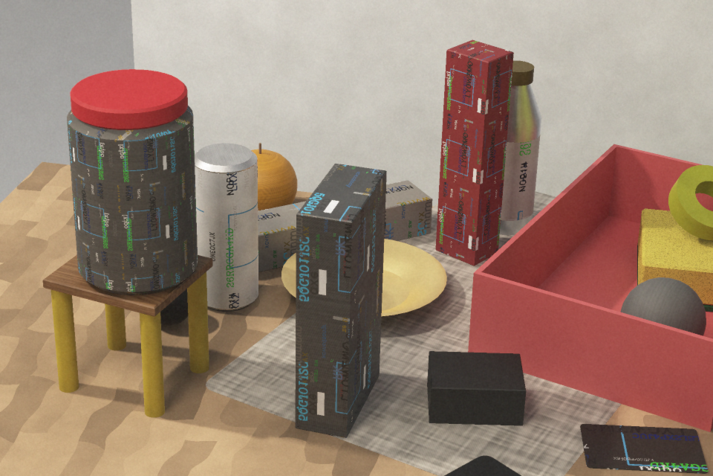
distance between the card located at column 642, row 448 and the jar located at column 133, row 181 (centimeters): 41.2
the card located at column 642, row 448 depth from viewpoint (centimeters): 103.2
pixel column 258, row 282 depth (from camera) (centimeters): 120.4
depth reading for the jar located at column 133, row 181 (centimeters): 97.4
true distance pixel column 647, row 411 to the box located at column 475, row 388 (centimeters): 13.8
